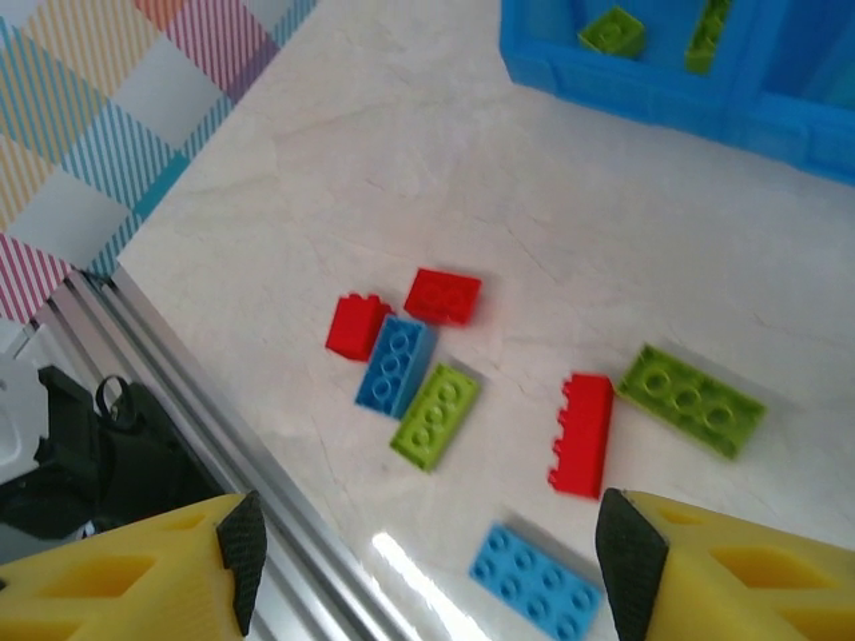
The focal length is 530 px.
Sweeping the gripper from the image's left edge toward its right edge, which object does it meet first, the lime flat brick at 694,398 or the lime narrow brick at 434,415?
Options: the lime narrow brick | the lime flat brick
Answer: the lime narrow brick
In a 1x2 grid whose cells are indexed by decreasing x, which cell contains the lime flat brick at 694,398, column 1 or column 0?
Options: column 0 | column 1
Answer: column 0
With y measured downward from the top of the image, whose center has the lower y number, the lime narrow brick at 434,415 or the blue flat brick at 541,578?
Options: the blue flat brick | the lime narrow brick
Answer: the lime narrow brick
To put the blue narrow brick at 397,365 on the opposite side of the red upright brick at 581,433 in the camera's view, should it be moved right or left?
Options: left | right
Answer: right
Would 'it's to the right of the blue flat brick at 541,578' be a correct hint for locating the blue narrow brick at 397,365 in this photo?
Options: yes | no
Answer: no
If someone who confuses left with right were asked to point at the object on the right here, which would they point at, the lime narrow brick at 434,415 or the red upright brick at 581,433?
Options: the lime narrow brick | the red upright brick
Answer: the lime narrow brick
